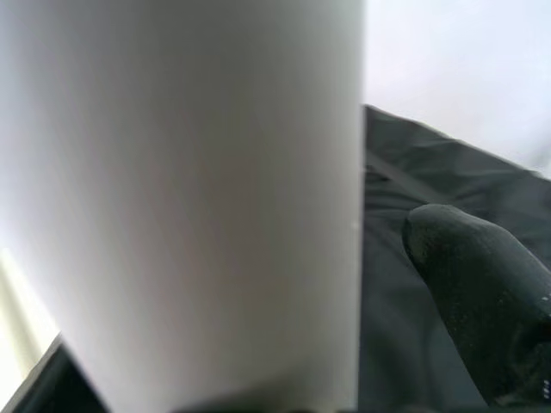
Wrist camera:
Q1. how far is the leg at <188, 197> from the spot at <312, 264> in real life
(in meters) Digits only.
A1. 0.028

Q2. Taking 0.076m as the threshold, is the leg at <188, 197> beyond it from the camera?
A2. no

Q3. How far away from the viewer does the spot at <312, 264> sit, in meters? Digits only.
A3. 0.064

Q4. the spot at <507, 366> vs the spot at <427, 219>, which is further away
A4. spot at <427, 219>

